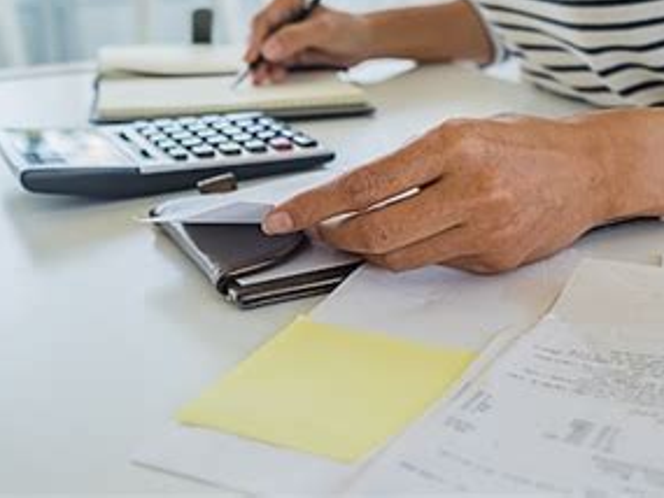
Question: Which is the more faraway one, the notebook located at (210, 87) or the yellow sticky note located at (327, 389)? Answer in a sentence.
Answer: The notebook is the farther one.

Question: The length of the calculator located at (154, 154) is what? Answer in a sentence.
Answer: I'd put the calculator located at (154, 154) at 16.7 centimeters.

